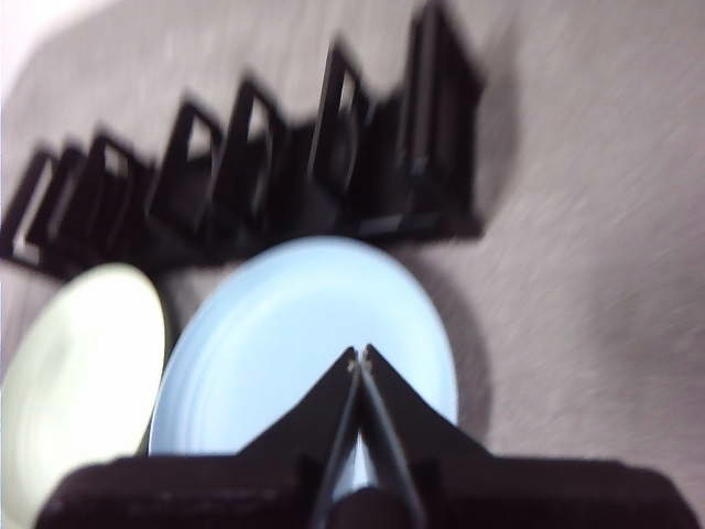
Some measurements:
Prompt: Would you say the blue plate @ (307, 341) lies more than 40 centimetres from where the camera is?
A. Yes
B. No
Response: B

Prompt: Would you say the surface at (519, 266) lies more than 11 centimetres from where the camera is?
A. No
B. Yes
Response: B

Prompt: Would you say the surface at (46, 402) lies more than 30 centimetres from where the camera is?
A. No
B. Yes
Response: B

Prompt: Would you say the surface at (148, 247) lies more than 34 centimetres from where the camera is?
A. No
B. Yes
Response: B

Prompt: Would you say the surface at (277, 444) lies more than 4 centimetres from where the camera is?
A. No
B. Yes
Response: B

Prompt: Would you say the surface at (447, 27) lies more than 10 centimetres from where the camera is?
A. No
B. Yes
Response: B

